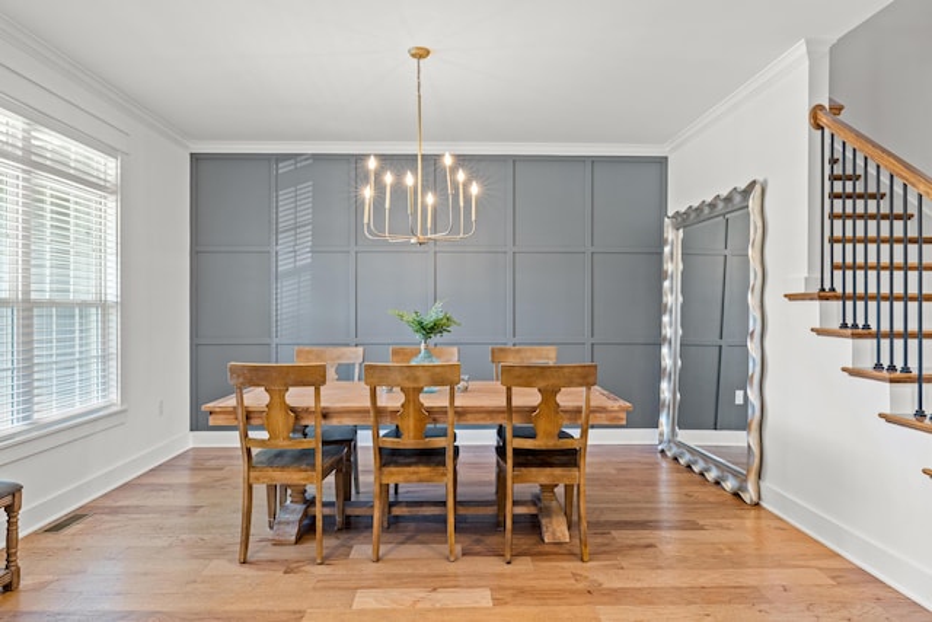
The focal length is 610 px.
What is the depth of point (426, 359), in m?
3.342
